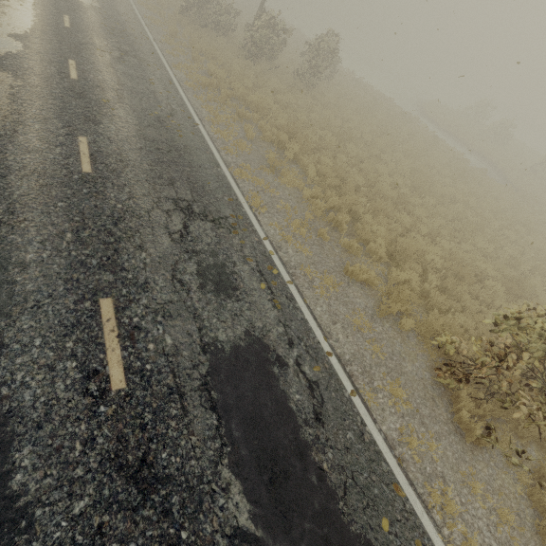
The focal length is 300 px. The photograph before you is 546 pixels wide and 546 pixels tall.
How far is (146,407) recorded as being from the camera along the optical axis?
13.1 feet

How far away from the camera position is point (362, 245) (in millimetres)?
9293

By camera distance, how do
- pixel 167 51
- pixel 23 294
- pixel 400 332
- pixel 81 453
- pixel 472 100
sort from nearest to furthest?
pixel 81 453
pixel 23 294
pixel 400 332
pixel 167 51
pixel 472 100

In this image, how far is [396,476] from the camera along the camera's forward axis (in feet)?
15.8

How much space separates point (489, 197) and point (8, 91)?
67.5 feet

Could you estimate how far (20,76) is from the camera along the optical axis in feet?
26.5

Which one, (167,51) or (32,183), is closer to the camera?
(32,183)

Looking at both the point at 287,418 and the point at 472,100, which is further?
the point at 472,100

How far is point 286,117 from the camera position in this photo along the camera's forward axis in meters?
13.9

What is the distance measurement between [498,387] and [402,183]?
30.8 ft

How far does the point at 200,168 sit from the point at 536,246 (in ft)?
49.5

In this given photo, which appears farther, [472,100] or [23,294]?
[472,100]

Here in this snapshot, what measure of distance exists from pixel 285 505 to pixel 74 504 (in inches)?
95.4

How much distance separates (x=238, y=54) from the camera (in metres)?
18.2

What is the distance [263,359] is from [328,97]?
63.7ft

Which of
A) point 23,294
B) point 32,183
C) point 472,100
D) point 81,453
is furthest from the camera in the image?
point 472,100

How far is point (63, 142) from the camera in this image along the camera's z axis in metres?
6.87

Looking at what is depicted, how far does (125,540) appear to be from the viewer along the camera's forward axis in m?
3.14

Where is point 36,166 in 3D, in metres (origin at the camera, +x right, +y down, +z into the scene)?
(-4.95, -2.23, 6.08)

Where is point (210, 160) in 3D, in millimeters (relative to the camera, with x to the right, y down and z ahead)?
(-1873, -3371, 8931)

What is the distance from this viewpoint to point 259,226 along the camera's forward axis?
25.3ft

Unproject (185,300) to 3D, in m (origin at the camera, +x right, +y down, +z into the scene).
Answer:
(-1.56, 0.49, 5.31)

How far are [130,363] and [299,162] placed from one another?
9.47 meters
